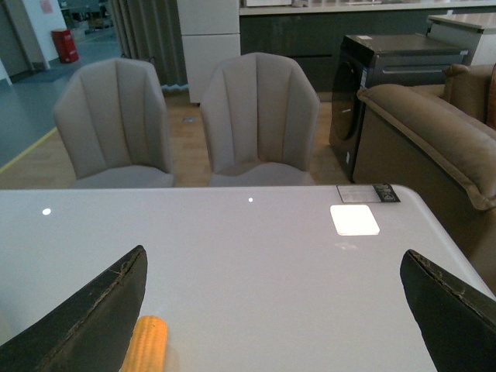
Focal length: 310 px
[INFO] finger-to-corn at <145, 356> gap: 346 millimeters.
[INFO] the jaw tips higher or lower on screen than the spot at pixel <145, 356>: Higher.
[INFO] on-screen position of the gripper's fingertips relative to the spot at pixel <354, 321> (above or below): Above.
